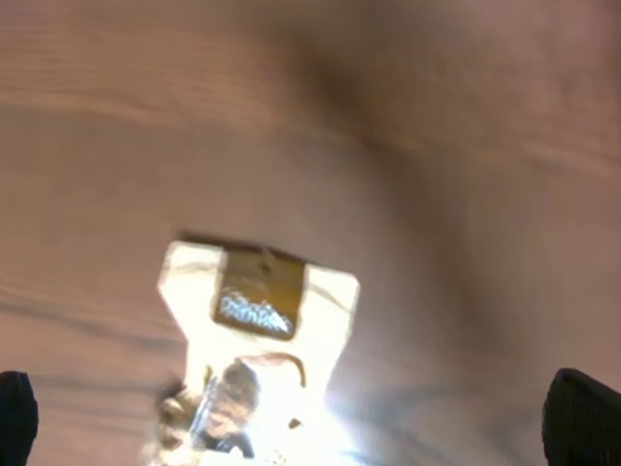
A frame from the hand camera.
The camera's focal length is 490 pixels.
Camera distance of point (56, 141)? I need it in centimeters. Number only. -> 42.8
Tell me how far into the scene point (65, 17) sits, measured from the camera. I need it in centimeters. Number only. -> 43.8
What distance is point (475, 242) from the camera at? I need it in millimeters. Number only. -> 411
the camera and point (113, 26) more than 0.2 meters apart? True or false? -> True
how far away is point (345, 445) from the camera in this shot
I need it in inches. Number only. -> 15.8
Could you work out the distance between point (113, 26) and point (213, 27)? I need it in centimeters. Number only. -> 9.5
